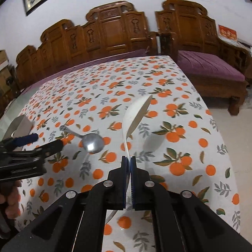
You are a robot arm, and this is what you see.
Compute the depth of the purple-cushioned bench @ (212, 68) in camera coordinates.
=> 58.2 centimeters.
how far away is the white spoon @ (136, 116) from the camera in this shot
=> 12.7 centimeters.
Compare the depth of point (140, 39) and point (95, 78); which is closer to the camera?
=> Point (95, 78).
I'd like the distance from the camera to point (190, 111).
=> 25.2 centimeters.
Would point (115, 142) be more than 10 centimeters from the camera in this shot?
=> Yes.
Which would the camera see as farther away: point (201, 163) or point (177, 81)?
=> Point (177, 81).
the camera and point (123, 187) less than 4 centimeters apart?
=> No.
